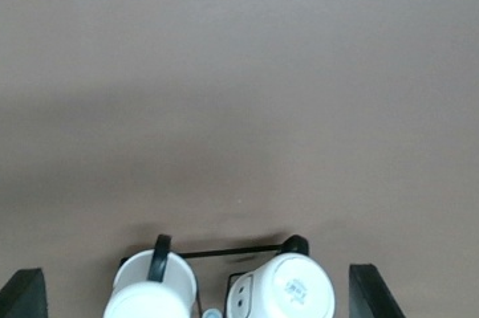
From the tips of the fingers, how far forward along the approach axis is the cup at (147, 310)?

0.334 m.

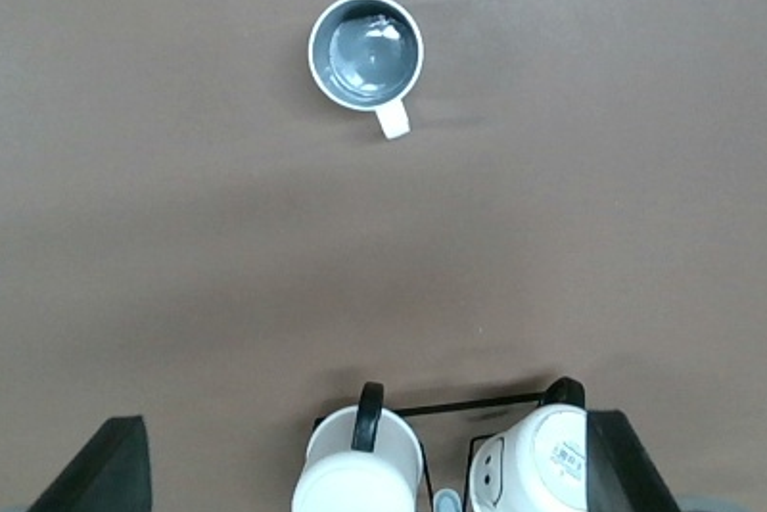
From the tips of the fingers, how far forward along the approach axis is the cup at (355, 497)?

0.336 m.

